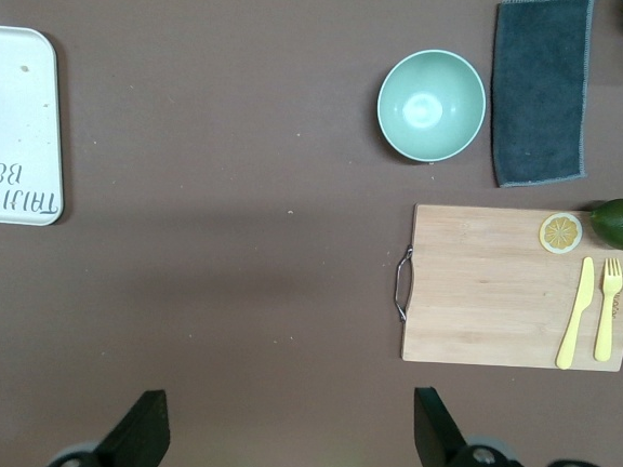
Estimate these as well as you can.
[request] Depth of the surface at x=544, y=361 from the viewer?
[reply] 0.615m.
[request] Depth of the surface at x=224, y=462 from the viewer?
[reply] 0.679m.
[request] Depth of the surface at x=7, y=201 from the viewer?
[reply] 0.611m.
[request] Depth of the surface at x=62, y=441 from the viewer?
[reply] 0.686m.
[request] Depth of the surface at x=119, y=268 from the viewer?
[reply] 0.626m.
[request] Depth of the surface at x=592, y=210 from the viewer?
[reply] 0.582m.
